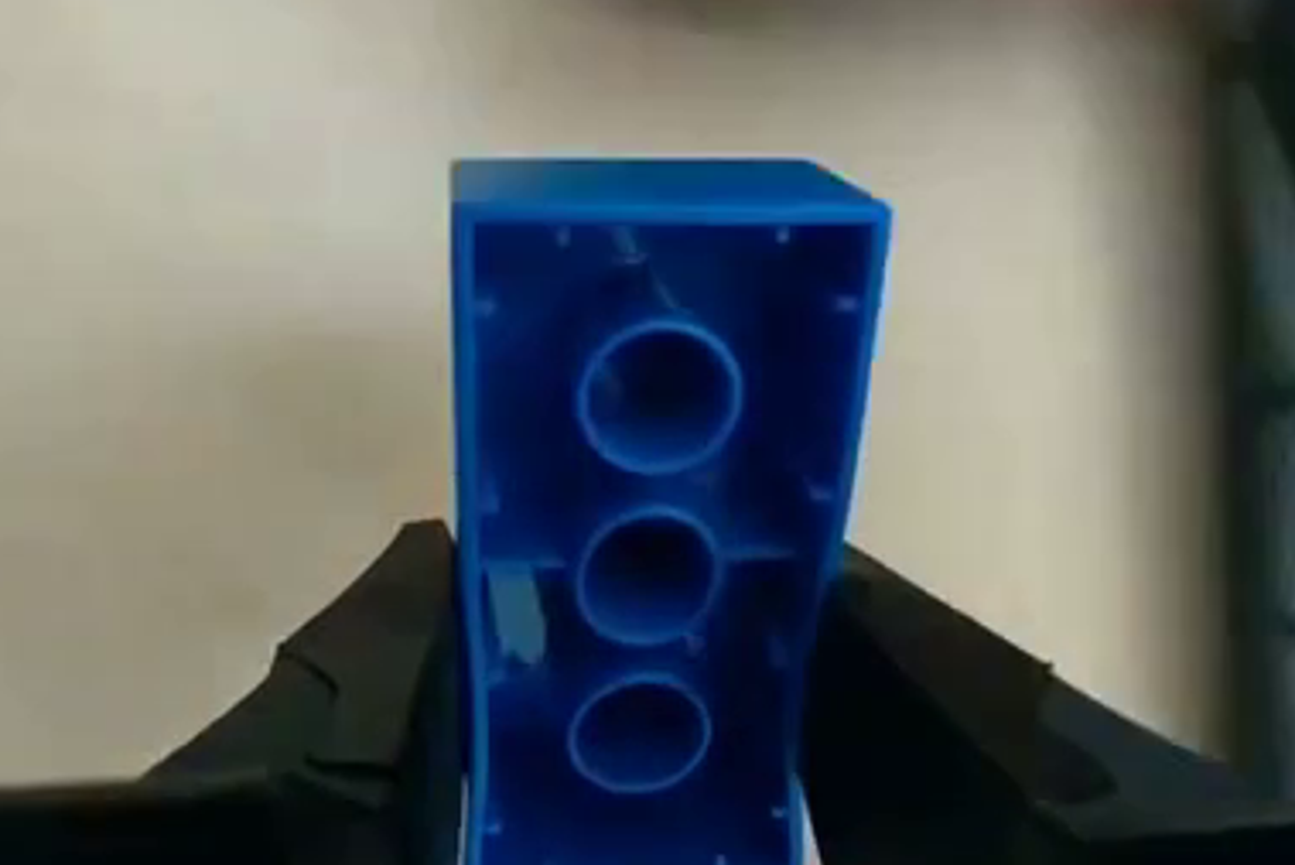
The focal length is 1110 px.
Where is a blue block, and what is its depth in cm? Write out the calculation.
Pixel: (668, 278)
Edges: (459, 531), (842, 531)
Size in the image = 842 − 459 = 383 px
Actual size ≈ 2.8 cm
Depth = focal length × actual size / size in the image = 1110 × 2.8 / 383 = 8.1 cm
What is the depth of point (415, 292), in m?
0.189
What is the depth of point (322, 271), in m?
0.185
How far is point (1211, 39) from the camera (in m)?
0.226
